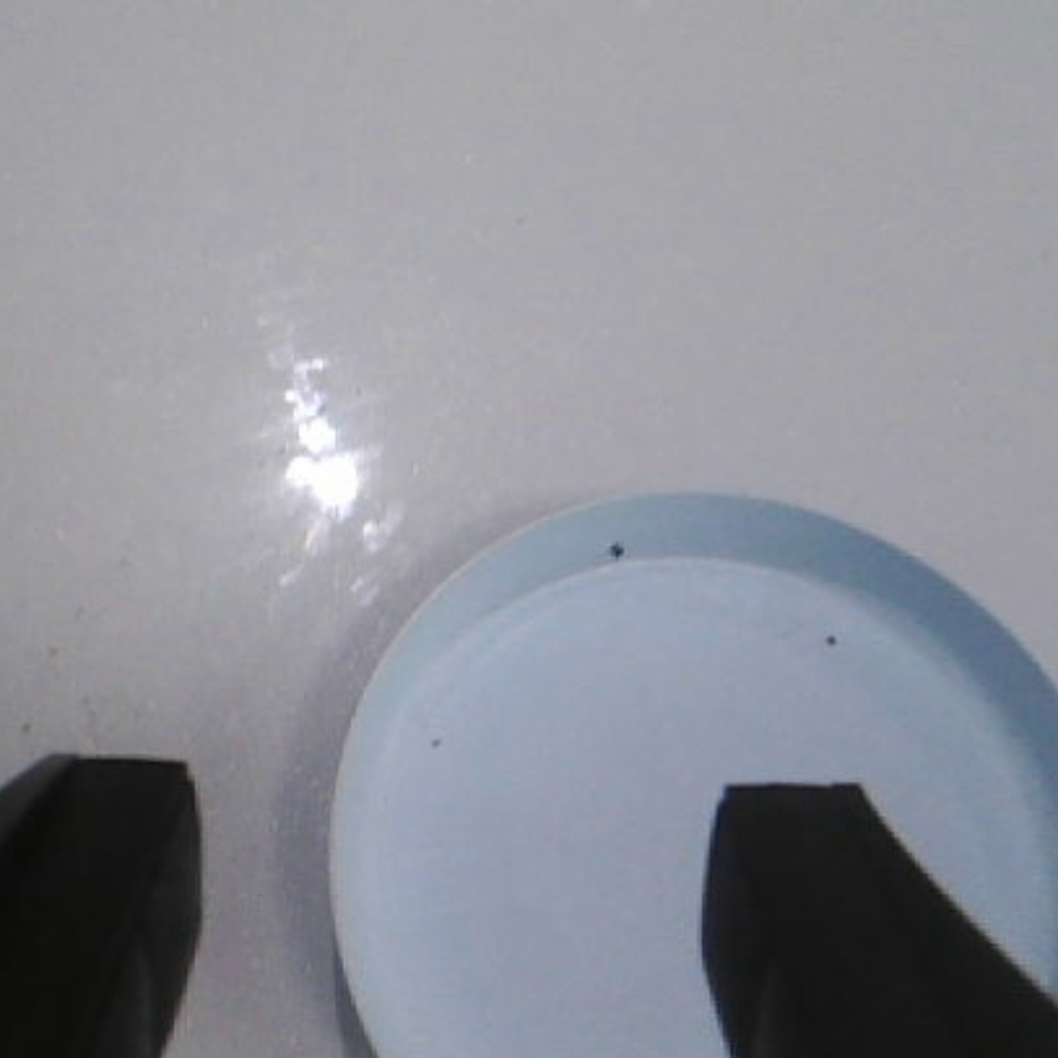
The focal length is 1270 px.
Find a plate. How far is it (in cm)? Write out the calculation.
Position in the image: (640, 656)
Opposite edges: (373, 1044), (1035, 667)
Size in pixels = sqrt((1035 - 373)^2 + (1044 - 667)^2) = 762 px
Real size: about 18.6 cm
Depth = focal length * real size / size in pixels = 1270 * 18.6 / 762 = 31.0 cm
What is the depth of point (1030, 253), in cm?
39.9
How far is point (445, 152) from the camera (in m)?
0.40
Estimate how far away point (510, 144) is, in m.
0.40
